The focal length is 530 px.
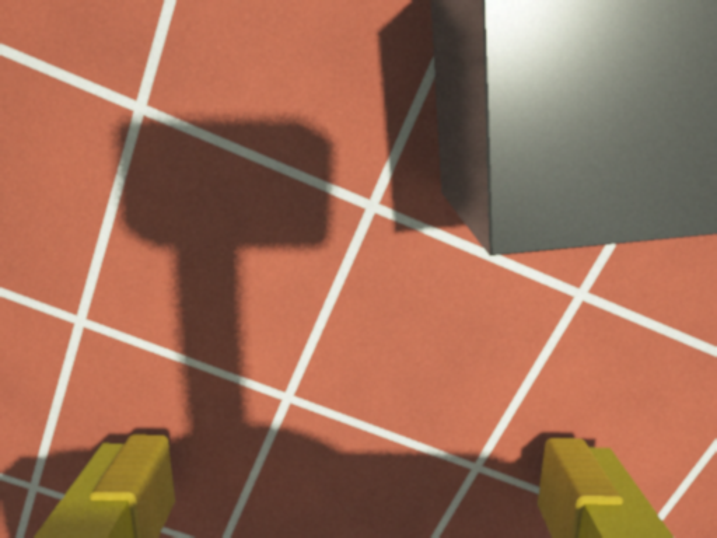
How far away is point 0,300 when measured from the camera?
12.2 centimetres

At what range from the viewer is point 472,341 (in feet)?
0.41

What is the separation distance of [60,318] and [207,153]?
53 mm

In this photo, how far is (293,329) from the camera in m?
0.12

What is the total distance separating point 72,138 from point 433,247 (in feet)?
0.26

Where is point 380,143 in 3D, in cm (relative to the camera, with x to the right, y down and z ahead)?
(0.4, -2.6, 11.0)

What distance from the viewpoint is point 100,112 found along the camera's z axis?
0.355 feet

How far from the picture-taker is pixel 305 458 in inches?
5.31

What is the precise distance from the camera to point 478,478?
0.14 meters

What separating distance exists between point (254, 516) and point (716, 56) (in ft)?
0.45

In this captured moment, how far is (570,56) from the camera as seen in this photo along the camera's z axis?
0.201 feet

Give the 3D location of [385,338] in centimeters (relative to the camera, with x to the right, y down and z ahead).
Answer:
(0.6, 1.6, 12.4)

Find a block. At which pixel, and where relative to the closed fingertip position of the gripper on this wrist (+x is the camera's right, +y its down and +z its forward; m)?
(577, 119), offset (0.027, -0.067, -0.068)

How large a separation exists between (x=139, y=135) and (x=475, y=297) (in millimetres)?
80

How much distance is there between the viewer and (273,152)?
0.11 m
